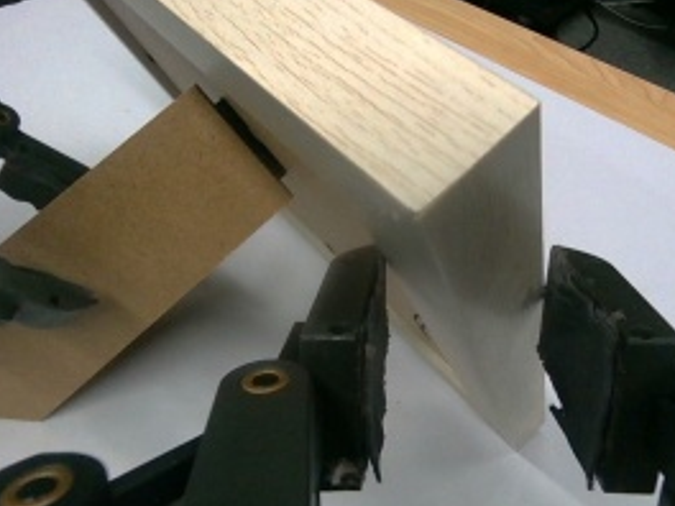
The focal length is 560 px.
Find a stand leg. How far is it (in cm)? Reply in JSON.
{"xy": [111, 254], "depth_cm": 18.3}
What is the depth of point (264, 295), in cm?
27.6
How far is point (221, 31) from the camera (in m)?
0.09
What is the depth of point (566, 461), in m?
0.23
